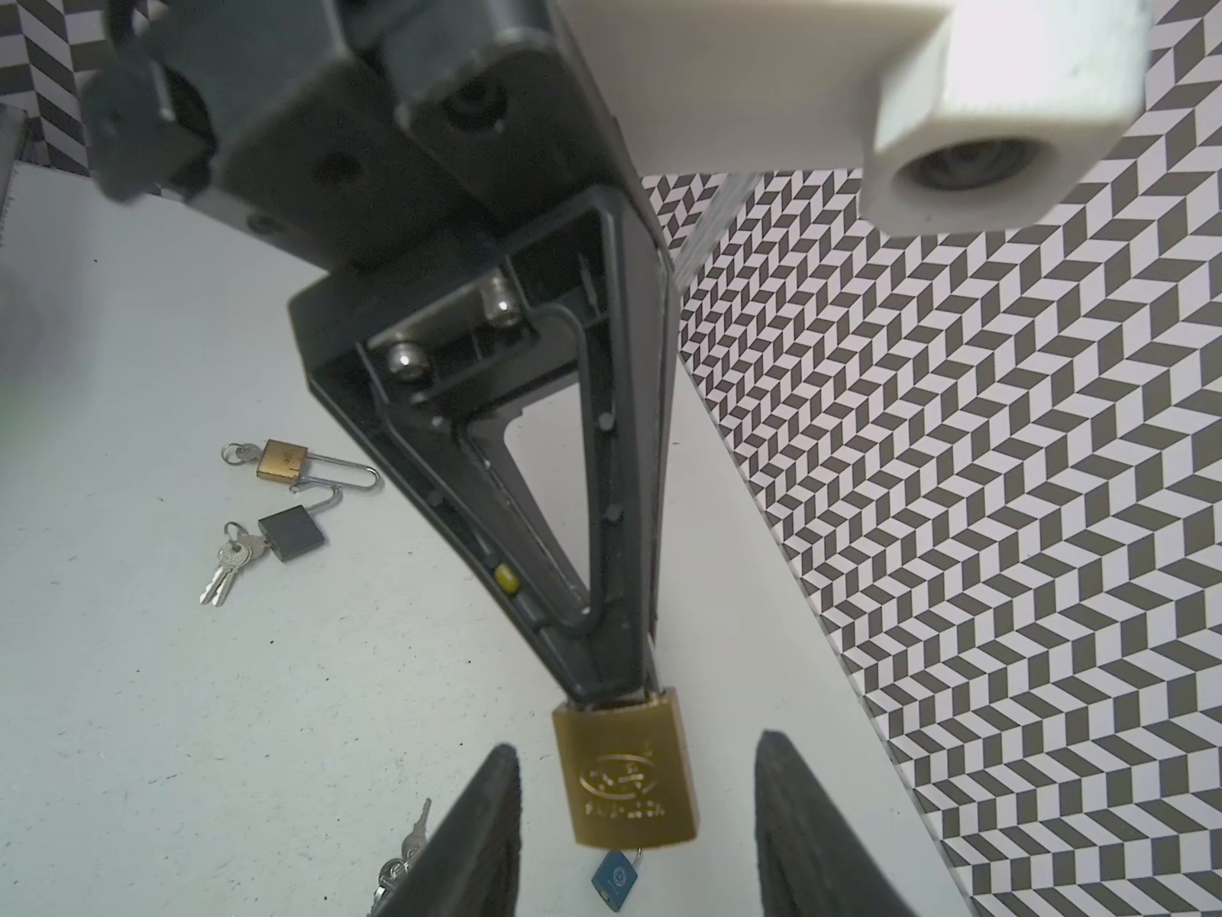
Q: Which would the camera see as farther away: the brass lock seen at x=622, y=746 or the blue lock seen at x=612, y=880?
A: The blue lock.
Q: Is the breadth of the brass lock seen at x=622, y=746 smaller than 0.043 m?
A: Yes.
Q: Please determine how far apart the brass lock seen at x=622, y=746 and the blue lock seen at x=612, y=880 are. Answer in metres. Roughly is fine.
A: Roughly 0.32 m.
